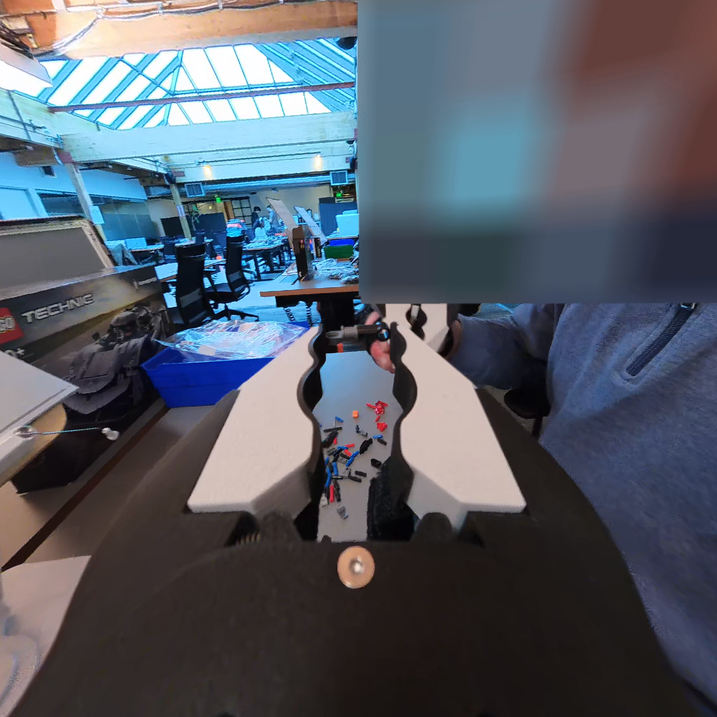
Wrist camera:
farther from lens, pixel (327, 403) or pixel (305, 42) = pixel (305, 42)
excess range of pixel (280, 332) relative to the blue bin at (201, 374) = 8.8cm
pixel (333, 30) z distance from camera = 318.7cm
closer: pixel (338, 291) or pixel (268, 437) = pixel (268, 437)
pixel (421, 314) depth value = 28.6cm
